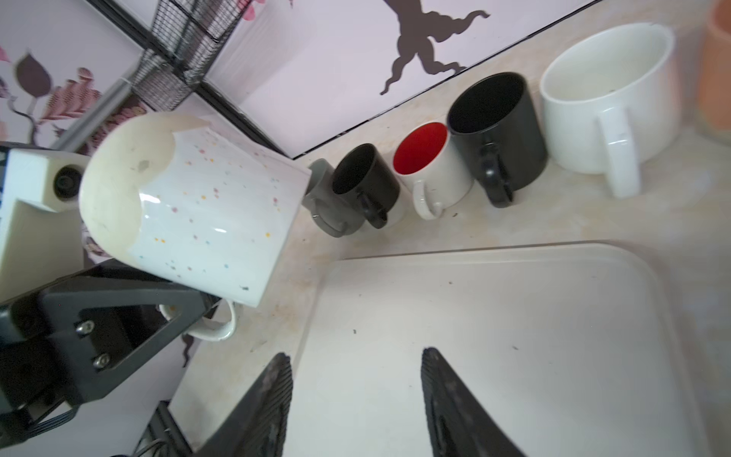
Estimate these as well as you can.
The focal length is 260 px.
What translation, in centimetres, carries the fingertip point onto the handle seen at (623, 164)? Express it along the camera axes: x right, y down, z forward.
(20.1, -8.7, 9.6)

